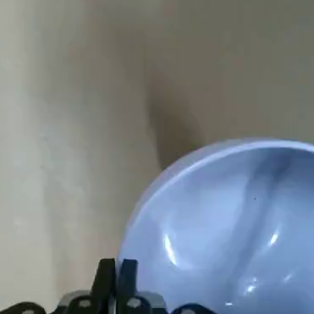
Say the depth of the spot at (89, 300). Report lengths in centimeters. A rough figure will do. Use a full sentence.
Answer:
From the viewpoint of this photo, the spot at (89, 300) is 11 cm away.
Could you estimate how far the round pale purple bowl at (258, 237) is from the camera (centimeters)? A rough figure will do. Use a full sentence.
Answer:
Measured from the camera, the round pale purple bowl at (258, 237) is 17 cm away.
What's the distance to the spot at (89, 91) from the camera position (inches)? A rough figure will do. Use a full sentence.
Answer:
From the lens, the spot at (89, 91) is about 9 in away.
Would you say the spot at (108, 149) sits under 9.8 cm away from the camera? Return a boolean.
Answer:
False
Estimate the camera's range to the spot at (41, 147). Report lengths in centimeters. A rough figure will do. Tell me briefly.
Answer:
The spot at (41, 147) is at a depth of 23 cm.
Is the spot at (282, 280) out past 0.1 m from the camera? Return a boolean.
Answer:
True
